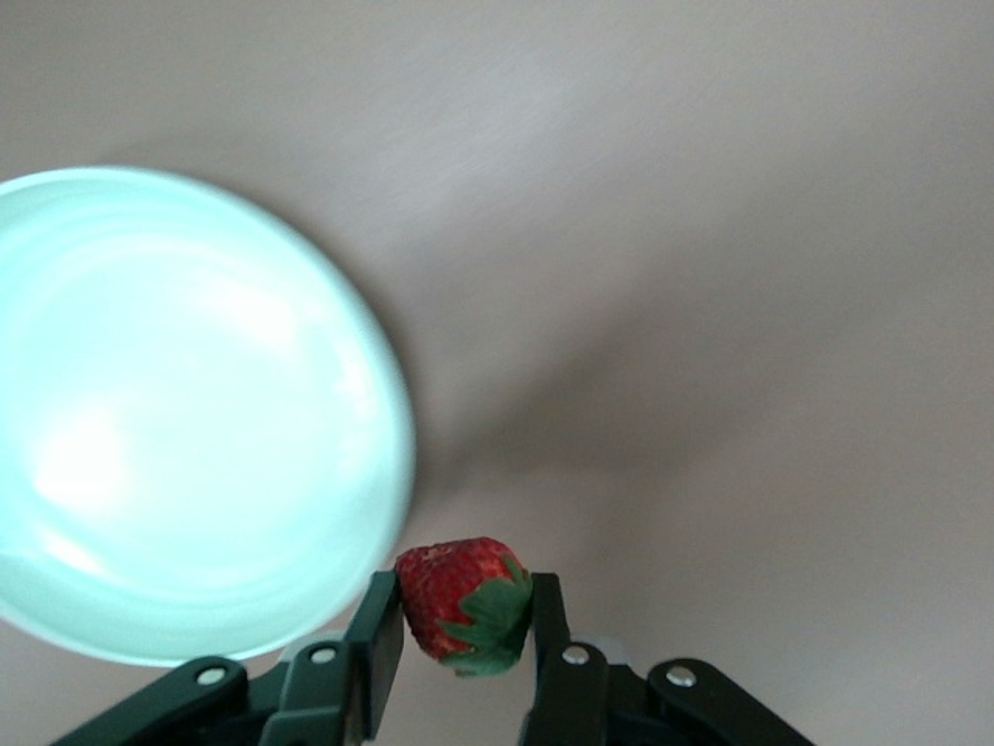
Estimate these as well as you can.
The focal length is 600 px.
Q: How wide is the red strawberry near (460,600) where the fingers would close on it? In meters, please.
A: 0.031 m
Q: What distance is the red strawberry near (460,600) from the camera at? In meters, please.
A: 0.141 m
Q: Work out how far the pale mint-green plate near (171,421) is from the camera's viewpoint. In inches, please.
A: 9.6 in
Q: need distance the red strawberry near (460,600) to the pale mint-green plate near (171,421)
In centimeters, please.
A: 16.7 cm
